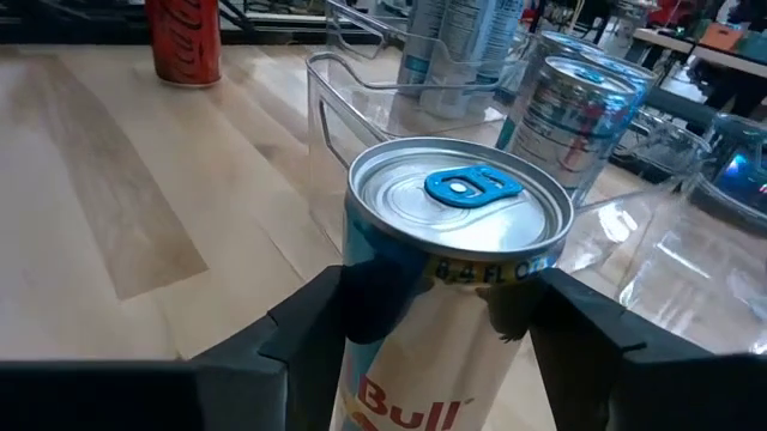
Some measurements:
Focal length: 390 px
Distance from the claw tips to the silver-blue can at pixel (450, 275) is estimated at 1.4 inches.
